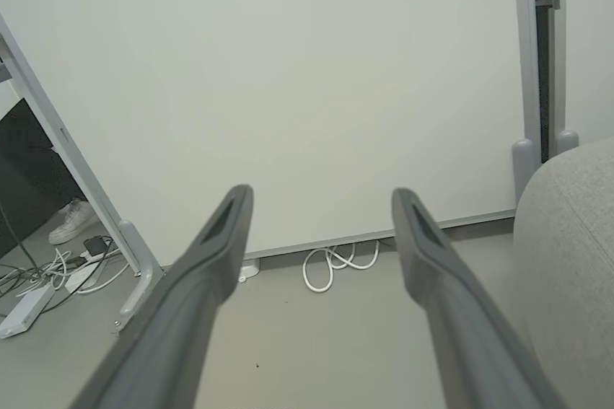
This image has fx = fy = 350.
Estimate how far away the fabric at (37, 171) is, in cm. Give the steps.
Real size ≈ 42.0 cm
Opposite edges: (4, 117), (59, 206)
Apparent size = √((59 - 4)² + (206 - 117)²) = 105 px
Depth = focal length · real size / apparent size = 350 · 42.0 / 105 = 140.0 cm
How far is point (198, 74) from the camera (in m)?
0.701
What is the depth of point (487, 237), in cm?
82.7
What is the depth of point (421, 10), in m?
0.600
